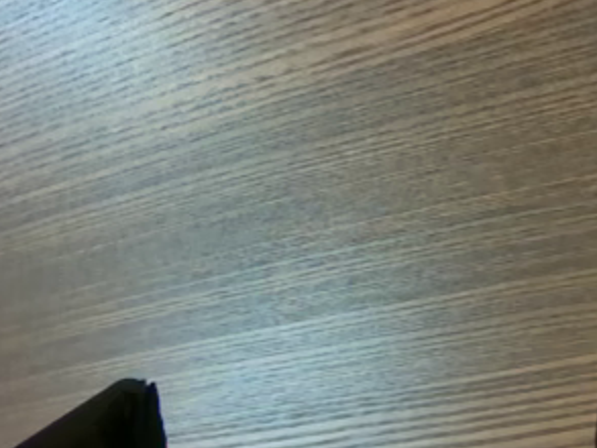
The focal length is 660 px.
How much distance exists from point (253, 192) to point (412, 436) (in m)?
0.114

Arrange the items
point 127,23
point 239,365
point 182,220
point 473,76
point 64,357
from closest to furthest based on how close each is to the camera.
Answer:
point 473,76 → point 127,23 → point 182,220 → point 239,365 → point 64,357

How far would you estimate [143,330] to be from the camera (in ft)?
0.895

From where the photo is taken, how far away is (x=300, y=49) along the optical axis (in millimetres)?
205

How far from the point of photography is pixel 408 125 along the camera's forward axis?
205mm

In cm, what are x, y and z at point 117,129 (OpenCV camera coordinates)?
(-6.2, -3.3, 23.6)

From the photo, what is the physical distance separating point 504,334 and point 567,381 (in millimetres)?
29

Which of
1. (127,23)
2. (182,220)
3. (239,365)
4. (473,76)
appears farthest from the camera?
(239,365)

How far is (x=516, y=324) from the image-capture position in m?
0.225

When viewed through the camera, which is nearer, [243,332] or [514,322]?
[514,322]

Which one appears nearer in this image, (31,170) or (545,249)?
(545,249)

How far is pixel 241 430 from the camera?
0.927ft

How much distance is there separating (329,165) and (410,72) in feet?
0.138

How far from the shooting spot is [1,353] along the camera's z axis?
0.985 ft

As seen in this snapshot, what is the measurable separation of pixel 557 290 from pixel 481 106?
0.069 meters

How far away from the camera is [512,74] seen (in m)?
0.189

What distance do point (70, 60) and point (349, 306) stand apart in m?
0.128

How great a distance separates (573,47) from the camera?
0.593ft

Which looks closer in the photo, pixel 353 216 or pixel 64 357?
pixel 353 216

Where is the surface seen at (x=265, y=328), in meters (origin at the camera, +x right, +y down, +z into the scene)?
(-0.011, 0.039, 0.256)

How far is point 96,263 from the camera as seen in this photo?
0.265m

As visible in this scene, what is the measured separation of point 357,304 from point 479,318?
0.143ft

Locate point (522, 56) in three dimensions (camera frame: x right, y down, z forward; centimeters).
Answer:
(6.6, -5.0, 18.6)
